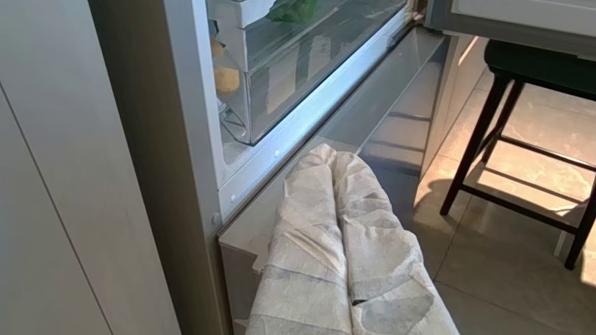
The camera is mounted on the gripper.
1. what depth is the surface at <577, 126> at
Close to 193.2 centimetres.
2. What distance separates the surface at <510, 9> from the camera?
Estimated at 70.4 centimetres.
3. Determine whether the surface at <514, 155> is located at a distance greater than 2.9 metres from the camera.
Nope
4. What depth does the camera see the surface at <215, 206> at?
Estimated at 43.6 centimetres.
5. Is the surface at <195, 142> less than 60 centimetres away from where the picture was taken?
Yep
